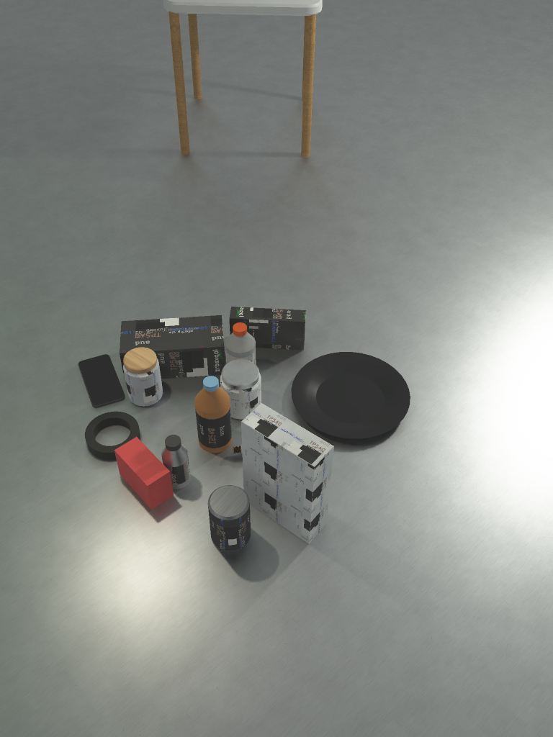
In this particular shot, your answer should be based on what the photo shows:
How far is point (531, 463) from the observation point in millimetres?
1540

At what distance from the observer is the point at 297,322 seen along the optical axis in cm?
170.8

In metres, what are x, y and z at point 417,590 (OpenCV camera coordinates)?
(0.249, 0.392, 1.340)

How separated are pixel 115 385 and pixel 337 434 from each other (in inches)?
19.77

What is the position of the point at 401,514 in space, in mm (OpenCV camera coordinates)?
(239, 279, 1452)

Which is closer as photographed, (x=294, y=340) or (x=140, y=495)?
(x=140, y=495)

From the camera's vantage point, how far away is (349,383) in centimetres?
168.8

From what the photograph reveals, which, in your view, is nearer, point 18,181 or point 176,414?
point 176,414

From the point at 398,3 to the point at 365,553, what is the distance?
276.1cm

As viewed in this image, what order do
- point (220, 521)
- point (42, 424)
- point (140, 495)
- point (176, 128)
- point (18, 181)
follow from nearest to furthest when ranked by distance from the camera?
1. point (220, 521)
2. point (140, 495)
3. point (42, 424)
4. point (18, 181)
5. point (176, 128)

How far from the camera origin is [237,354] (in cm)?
161.8

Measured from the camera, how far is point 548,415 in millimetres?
1633

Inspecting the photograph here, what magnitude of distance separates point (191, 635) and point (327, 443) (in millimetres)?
397

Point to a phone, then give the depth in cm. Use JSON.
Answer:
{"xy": [101, 381], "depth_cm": 168.2}

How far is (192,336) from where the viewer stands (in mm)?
1670

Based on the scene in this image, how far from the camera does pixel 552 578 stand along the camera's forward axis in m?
1.36

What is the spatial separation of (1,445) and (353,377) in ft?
2.52

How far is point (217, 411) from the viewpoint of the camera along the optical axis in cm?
146.8
